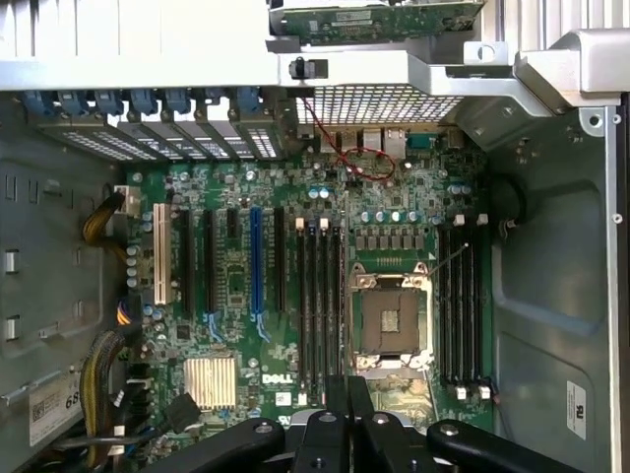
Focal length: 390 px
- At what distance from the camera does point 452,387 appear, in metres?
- 0.328 metres
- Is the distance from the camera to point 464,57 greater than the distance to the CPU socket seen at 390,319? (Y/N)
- N
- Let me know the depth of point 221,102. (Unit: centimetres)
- 23.5 centimetres
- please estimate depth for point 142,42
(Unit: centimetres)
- 36.1 centimetres
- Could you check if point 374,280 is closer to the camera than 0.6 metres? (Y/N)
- Y
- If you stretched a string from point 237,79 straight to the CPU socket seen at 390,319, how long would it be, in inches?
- 9.4 inches
